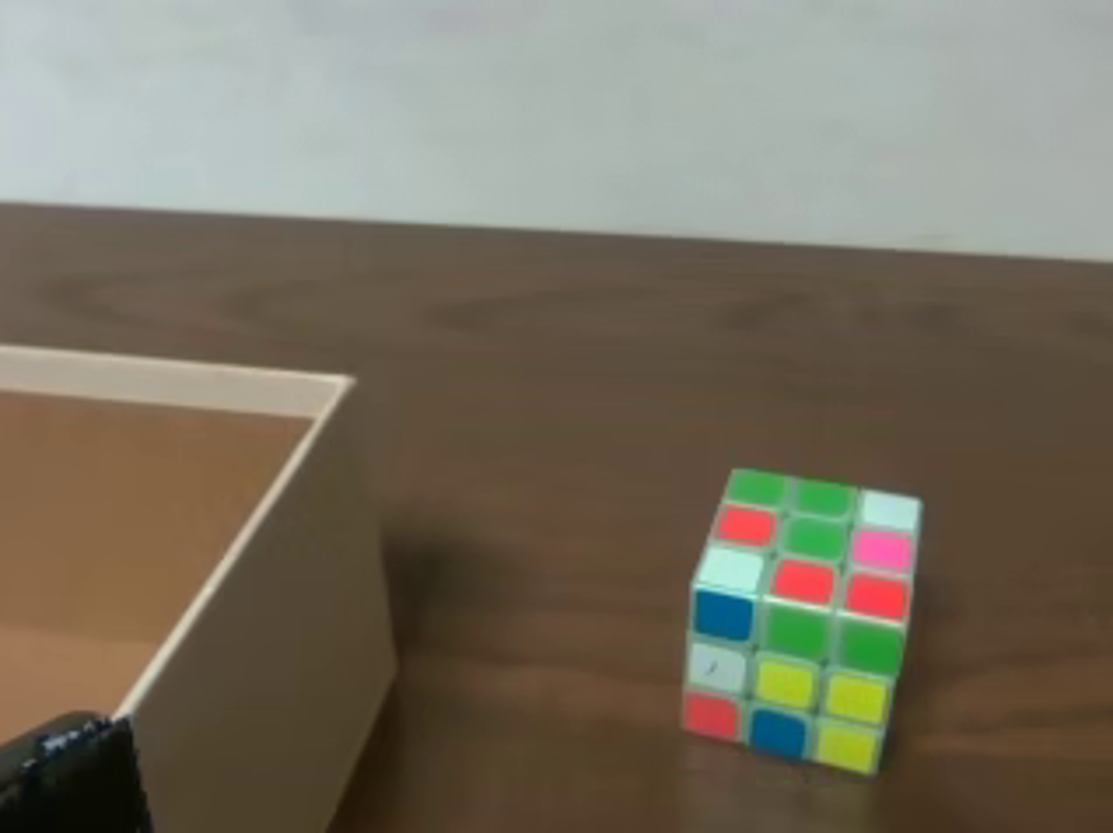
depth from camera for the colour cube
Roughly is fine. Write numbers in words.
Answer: two hundred eighty-four millimetres
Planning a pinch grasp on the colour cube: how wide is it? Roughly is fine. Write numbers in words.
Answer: fifty-five millimetres
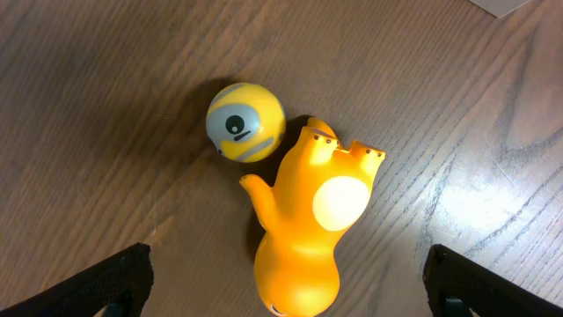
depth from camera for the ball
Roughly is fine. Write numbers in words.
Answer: one hundred eighty-nine millimetres
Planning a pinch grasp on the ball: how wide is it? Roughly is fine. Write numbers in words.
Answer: fifty-five millimetres
